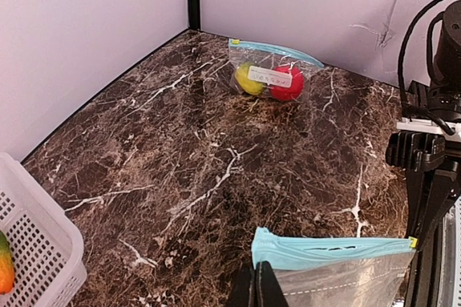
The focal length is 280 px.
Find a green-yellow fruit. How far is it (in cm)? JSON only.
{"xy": [253, 87], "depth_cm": 56.0}
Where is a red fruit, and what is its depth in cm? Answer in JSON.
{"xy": [291, 93], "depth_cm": 55.0}
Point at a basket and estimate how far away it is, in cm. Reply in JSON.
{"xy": [46, 242], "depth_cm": 31.6}
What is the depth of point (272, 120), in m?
0.544
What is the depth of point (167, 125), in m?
0.519
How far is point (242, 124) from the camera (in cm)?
53.2
